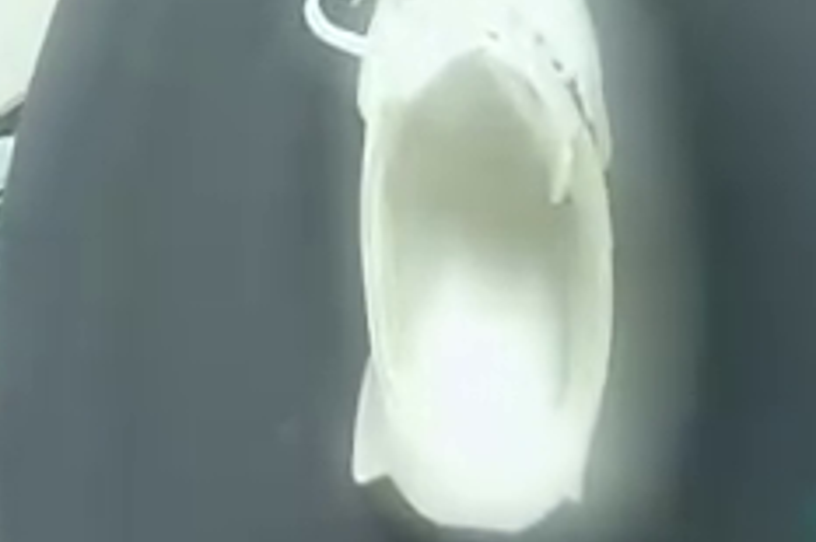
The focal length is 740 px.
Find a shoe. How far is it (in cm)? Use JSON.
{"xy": [485, 78], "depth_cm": 20.5}
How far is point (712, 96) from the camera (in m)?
0.35
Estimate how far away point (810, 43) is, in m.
0.37
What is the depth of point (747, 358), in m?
0.32
